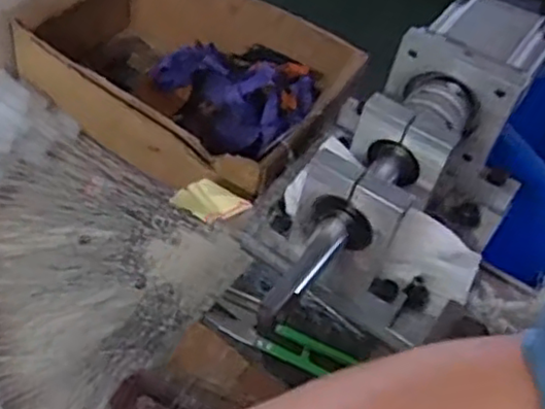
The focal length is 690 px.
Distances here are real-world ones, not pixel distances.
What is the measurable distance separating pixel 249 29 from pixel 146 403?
15.82 inches

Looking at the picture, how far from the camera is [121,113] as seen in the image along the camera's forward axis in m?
0.568

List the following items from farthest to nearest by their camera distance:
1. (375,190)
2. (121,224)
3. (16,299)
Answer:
1. (121,224)
2. (16,299)
3. (375,190)

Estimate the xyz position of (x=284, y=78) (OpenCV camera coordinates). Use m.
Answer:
(0.010, -0.111, 0.613)

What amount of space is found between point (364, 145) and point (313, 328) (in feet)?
0.429

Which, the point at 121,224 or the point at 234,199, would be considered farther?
the point at 121,224

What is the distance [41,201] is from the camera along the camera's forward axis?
0.564 metres

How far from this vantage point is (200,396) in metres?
0.442

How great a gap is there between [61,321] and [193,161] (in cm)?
15.8

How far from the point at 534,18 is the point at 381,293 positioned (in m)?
0.255

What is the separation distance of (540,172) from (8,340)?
51.1 cm

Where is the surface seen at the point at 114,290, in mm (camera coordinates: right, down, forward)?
(-123, 67, 534)

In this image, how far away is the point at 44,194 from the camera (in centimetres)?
56.5

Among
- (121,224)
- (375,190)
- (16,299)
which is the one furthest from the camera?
(121,224)

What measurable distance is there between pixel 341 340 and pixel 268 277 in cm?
6.5

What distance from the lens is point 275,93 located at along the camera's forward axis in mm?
596

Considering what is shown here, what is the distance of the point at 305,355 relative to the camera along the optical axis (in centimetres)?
48.6

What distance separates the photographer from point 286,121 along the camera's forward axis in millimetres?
620

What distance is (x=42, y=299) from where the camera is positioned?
0.506 meters

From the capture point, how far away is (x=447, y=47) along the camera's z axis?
513 mm

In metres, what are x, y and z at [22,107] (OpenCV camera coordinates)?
(-0.219, -0.084, 0.578)

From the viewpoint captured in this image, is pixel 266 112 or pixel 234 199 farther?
pixel 266 112

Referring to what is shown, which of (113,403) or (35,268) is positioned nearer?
(113,403)
